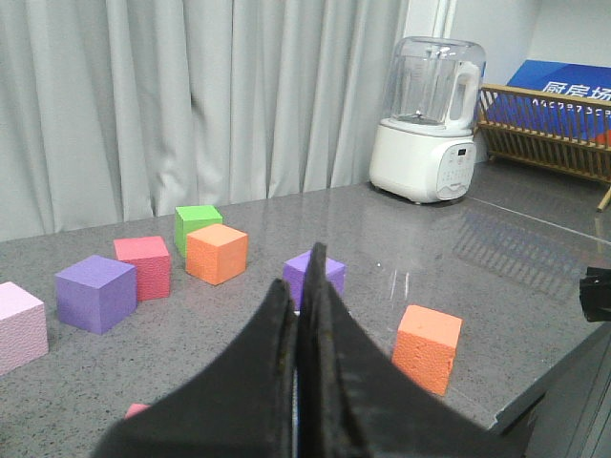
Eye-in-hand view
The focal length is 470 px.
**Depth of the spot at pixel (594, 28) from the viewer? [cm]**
144.3

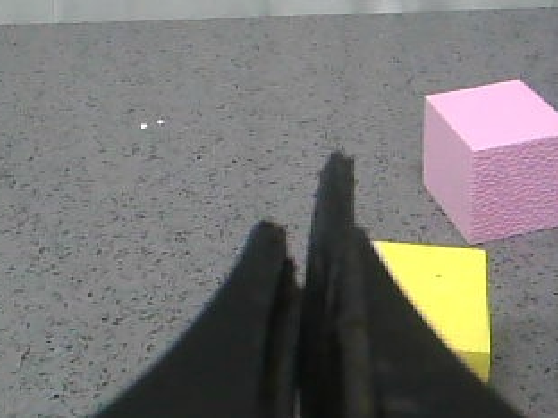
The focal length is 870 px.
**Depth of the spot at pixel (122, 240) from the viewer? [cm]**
49.7

